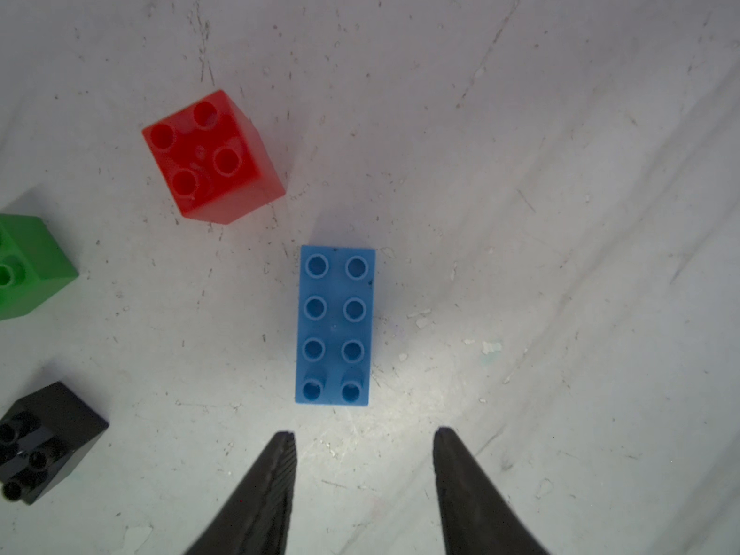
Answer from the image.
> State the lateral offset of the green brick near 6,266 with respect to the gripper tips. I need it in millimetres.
left: 147 mm
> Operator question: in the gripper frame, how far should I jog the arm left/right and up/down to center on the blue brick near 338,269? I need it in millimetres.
left: 11 mm and up: 26 mm
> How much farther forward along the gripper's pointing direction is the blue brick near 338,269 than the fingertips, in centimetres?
5.8 cm
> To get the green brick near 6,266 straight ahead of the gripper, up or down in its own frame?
up
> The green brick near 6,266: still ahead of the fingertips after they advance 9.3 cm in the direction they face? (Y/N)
N
